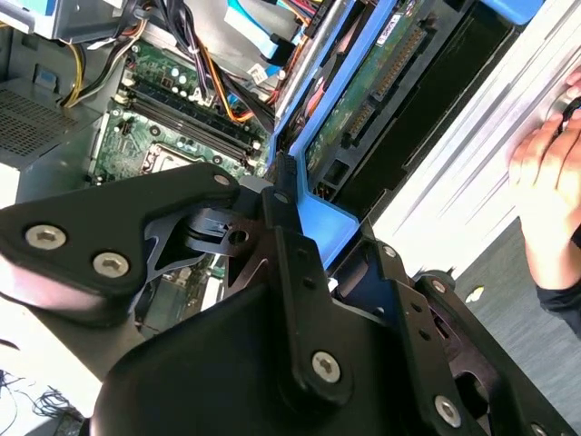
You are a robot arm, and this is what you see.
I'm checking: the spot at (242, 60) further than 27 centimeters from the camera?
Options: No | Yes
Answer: Yes
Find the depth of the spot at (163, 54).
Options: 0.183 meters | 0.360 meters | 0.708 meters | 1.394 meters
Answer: 0.360 meters
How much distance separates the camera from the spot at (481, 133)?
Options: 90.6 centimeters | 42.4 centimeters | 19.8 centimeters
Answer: 42.4 centimeters
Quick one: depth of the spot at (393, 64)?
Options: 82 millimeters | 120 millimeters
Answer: 120 millimeters
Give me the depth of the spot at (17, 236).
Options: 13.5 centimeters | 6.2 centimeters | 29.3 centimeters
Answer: 6.2 centimeters
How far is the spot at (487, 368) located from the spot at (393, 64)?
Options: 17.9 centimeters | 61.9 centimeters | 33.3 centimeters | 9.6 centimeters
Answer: 9.6 centimeters
